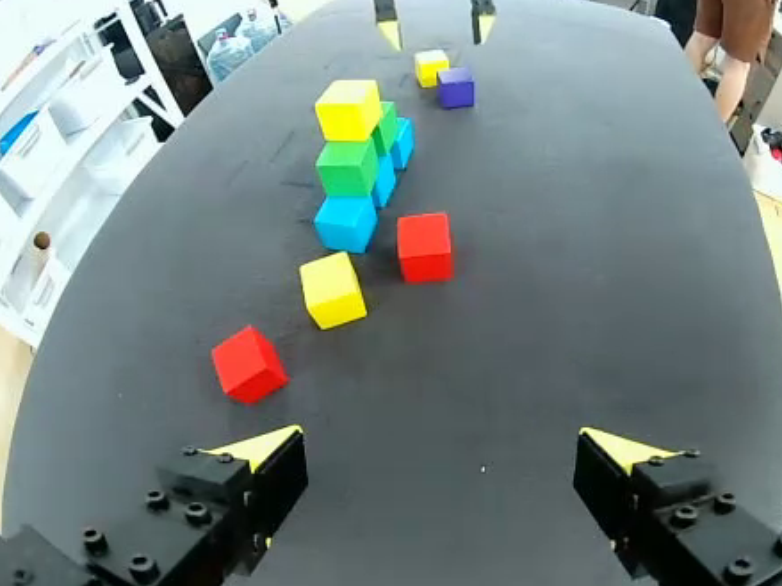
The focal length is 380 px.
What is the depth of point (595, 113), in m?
0.323
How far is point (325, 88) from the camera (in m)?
0.370
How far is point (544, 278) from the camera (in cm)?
23.5
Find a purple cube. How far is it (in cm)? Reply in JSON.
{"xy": [455, 82], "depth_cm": 30.4}
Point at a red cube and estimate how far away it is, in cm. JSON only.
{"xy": [250, 369], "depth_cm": 18.5}
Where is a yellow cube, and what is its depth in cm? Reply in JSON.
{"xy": [333, 296], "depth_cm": 20.4}
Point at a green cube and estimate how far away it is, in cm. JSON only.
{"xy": [348, 164], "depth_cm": 21.3}
